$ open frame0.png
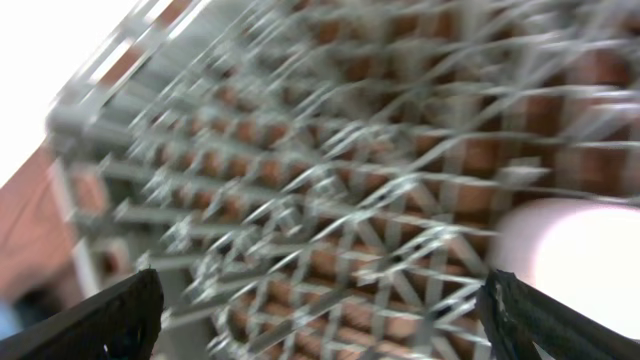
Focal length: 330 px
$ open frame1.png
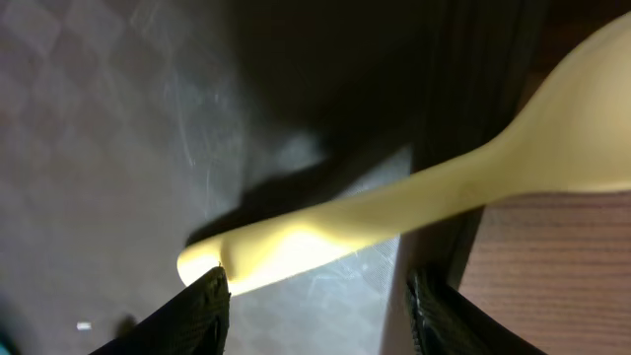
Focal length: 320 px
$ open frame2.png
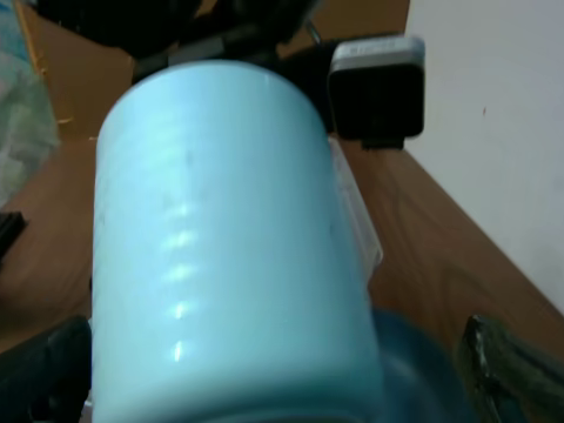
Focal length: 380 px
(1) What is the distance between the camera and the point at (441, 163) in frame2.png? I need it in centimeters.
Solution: Depth: 73.7 cm.
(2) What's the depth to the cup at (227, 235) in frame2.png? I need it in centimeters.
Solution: The camera is 8.2 cm from the cup at (227, 235) in frame2.png.
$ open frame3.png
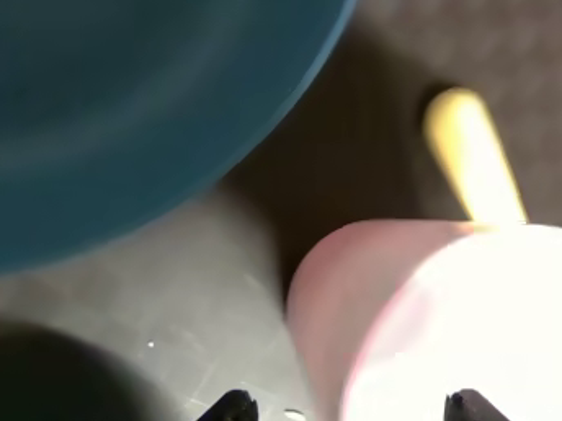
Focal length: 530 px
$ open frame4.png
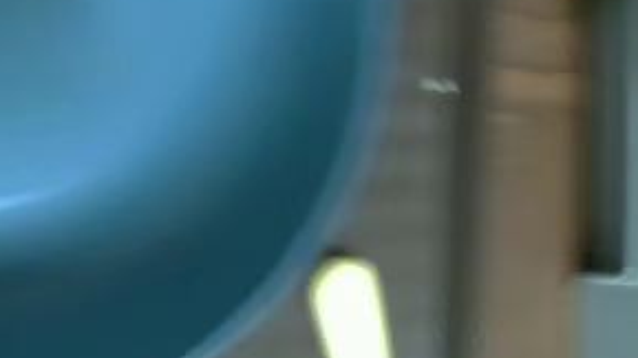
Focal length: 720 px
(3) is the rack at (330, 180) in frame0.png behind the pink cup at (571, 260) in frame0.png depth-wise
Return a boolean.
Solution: True
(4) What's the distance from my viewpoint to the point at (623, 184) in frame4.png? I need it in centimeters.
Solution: It's roughly 35.5 cm from the lens.
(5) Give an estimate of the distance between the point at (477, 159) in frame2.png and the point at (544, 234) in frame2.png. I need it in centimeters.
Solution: The distance is about 17.7 cm.
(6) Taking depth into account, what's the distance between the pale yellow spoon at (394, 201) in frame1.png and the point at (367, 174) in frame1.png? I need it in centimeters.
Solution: Close to 1.1 cm.
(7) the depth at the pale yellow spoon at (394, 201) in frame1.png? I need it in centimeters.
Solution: Depth: 8.8 cm.
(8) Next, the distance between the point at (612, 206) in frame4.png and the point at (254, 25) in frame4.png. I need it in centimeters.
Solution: They're about 22.9 cm apart.
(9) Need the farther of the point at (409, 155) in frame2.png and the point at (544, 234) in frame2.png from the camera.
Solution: That would be the point at (409, 155) in frame2.png.
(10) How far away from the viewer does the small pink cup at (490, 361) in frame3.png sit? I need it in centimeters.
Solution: The camera is 10.4 cm from the small pink cup at (490, 361) in frame3.png.
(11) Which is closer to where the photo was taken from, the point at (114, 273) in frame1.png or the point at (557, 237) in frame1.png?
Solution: Closer: the point at (557, 237) in frame1.png
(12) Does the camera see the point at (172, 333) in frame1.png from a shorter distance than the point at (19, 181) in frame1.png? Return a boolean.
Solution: True
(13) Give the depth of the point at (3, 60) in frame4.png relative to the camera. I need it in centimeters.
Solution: The point at (3, 60) in frame4.png sits about 18.4 cm away.
